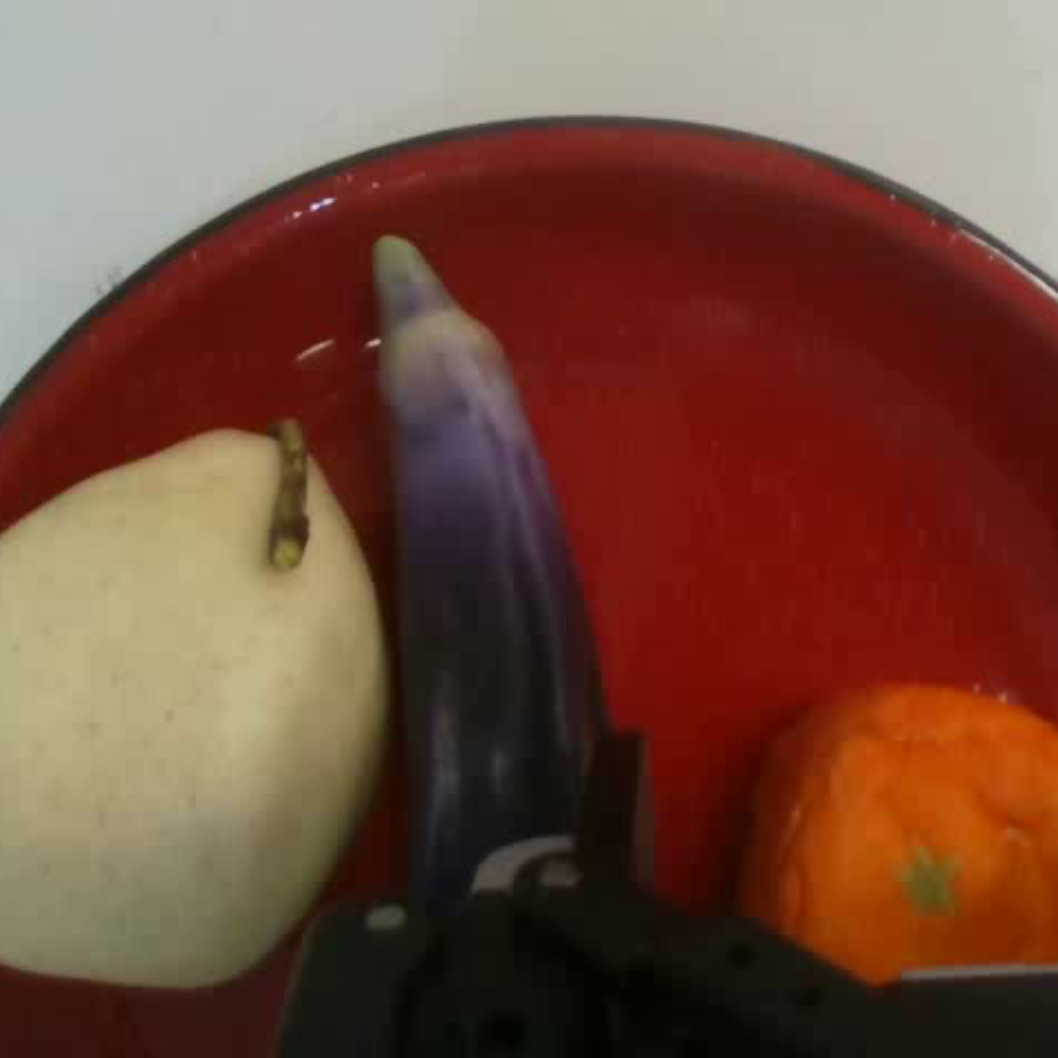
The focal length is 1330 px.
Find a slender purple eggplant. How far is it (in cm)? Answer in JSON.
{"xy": [501, 684], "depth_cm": 21.8}
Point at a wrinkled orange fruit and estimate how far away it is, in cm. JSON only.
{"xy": [926, 825], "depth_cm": 19.6}
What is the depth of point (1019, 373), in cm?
23.6
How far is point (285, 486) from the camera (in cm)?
21.7
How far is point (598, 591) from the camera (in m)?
0.25
